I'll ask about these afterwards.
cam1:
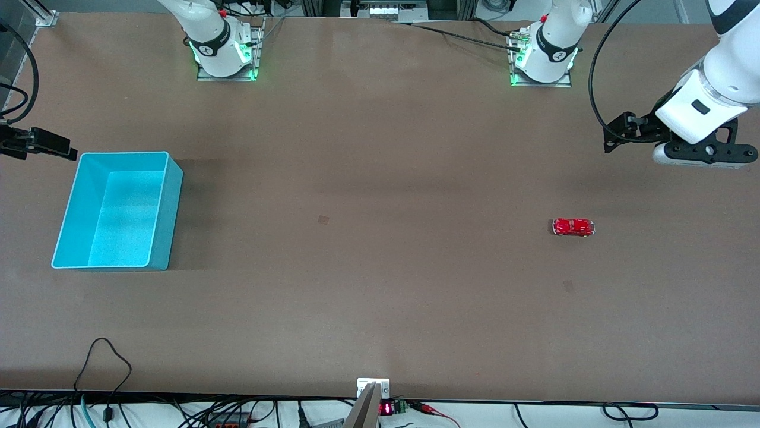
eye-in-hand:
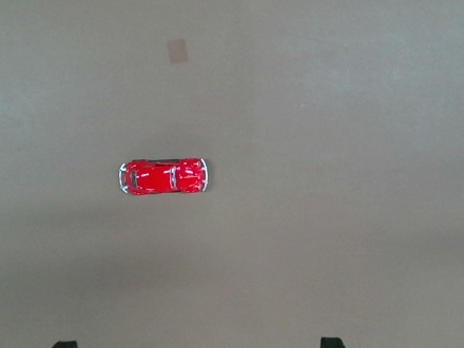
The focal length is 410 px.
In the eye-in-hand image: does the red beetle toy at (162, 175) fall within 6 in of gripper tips No.
